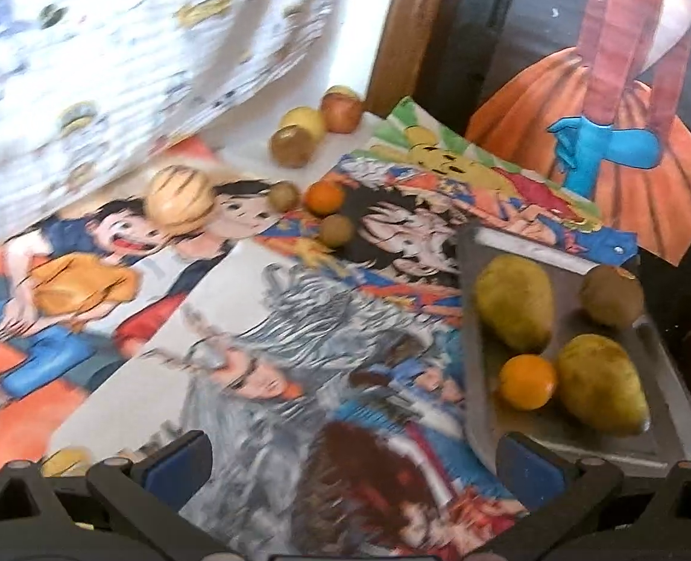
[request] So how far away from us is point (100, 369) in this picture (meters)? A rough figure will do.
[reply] 0.20m from the camera.
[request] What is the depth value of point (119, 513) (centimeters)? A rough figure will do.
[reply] Around 7cm.
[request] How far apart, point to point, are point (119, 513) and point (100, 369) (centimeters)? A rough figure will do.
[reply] Roughly 16cm.
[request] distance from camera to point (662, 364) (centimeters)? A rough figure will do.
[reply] I'd say 31cm.
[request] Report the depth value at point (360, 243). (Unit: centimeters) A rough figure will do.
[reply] Somewhere near 37cm.
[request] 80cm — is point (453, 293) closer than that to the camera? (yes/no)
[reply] Yes
